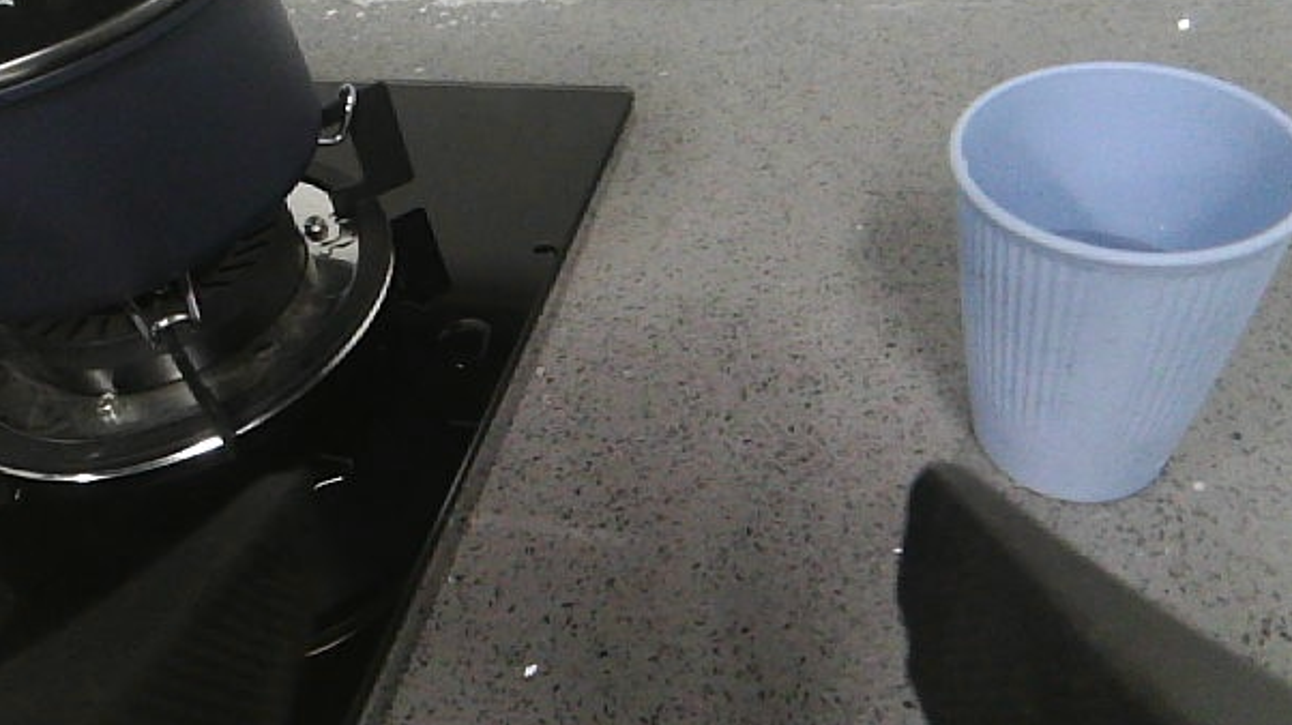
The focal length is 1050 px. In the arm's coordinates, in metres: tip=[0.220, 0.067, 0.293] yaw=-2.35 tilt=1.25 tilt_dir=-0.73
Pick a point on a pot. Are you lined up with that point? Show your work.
Pot: at (108, 131)
Spot straight below the gripper: below the picture
Offset right in the picture ≈ -0.149 m
Offset up in the picture ≈ 0.185 m
Picture right, in the arm's axes = (cos(yaw), sin(yaw)) = (cos(-2.35), sin(-2.35)) = (-0.703, -0.711)
Picture up, in the arm's axes = (-sin(yaw), cos(yaw)) = (0.711, -0.703)
Move = offset right × picture right + offset up × picture up = -0.149 × (-0.703, -0.711) + 0.185 × (0.711, -0.703) = (0.236, -0.024) m
Target = tip + move = (0.220, 0.067) + (0.236, -0.024) = (0.456, 0.043) m
Distance to move = √(0.236² + (-0.024)²) = 0.237 m
Lined up (within 0.02 m)? 0.237 ≥ 0.02, so no
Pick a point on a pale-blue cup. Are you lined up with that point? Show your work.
Pale-blue cup: at (1119, 271)
Spot straight below the gripper: below the picture
Offset right in the picture ≈ 0.099 m
Offset up in the picture ≈ 0.103 m
Picture right, in the arm's axes = (cos(yaw), sin(yaw)) = (cos(-2.35), sin(-2.35)) = (-0.703, -0.711)
Picture up, in the arm's axes = (-sin(yaw), cos(yaw)) = (0.711, -0.703)
Move = offset right × picture right + offset up × picture up = 0.099 × (-0.703, -0.711) + 0.103 × (0.711, -0.703) = (0.004, -0.143) m
Target = tip + move = (0.220, 0.067) + (0.004, -0.143) = (0.224, -0.076) m
Distance to move = √(0.004² + (-0.143)²) = 0.143 m
Lined up (within 0.02 m)? 0.143 ≥ 0.02, so no
